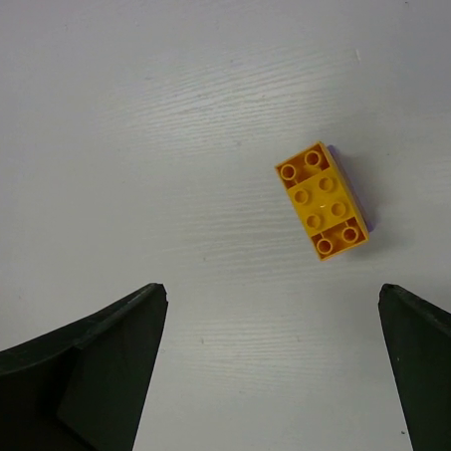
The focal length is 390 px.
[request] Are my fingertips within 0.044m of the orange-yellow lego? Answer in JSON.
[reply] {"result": false}
